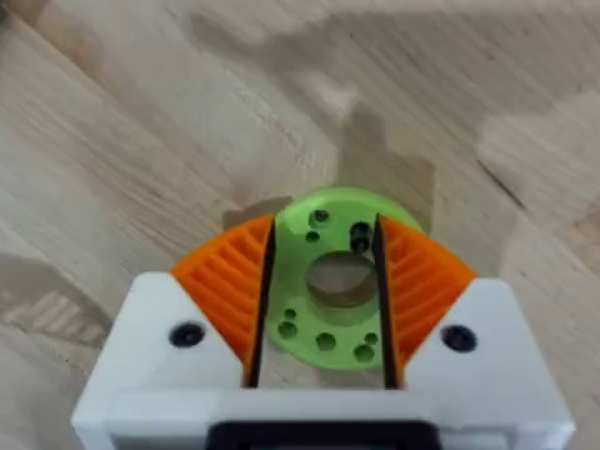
The disc at (341,281) lies at roughly 225 mm from the camera.
The point at (440,415) lies at roughly 97 mm from the camera.
The point at (121,275) lies at roughly 242 mm from the camera.
